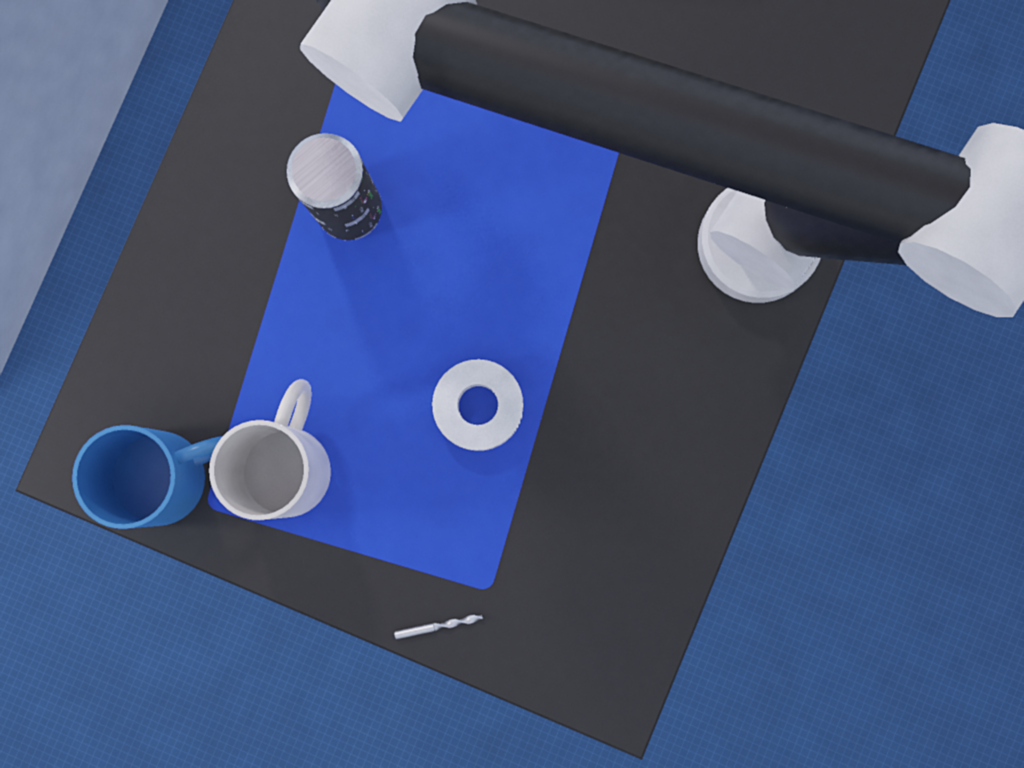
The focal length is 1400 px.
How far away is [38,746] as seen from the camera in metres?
1.77

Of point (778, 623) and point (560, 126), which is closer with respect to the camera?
point (560, 126)

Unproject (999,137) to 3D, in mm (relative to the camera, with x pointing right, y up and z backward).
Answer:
(256, 129, -733)

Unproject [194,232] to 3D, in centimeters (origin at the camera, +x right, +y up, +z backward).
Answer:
(-25.3, 12.1, -111.1)

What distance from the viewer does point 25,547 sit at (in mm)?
1793

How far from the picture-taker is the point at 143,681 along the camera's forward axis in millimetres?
1777

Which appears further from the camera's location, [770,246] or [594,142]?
[770,246]

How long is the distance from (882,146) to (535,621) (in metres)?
0.49

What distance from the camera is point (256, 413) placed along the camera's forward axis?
1.10 meters

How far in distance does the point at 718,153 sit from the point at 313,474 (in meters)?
0.41

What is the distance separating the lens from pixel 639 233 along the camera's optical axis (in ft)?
3.62

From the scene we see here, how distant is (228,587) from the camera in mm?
1784

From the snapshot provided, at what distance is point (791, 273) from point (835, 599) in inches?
35.72

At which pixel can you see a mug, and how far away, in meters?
(140, 476), 1.091 meters

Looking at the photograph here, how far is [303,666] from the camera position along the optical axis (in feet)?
5.82

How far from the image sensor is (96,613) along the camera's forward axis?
1.78 m

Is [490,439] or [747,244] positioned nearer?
[747,244]

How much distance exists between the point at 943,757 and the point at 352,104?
1.15 meters
